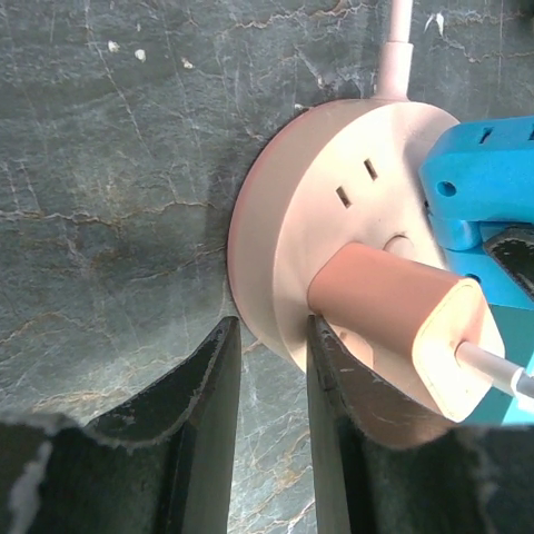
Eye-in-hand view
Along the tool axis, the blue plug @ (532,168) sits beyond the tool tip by 1.8 cm.
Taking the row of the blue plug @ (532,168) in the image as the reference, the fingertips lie below it.
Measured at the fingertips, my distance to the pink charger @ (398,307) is 4.4 cm.
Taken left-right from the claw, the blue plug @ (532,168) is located 6.8 cm right.
